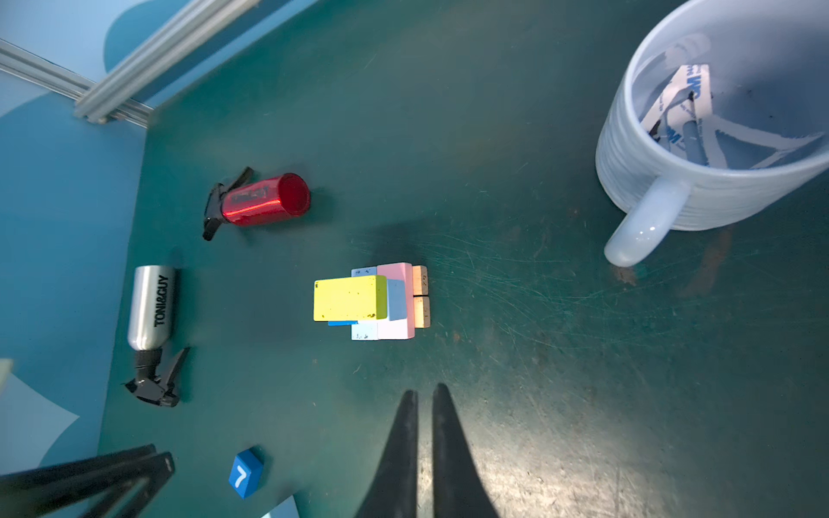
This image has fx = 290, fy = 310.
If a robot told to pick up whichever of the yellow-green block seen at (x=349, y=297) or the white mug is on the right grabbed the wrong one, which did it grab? the yellow-green block
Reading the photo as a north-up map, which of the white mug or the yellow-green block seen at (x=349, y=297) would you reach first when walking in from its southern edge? the yellow-green block
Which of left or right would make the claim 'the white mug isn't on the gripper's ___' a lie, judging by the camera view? right
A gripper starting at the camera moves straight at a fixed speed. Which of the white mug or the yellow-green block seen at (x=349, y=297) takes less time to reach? the white mug
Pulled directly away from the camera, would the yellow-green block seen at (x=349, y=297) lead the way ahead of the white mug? yes
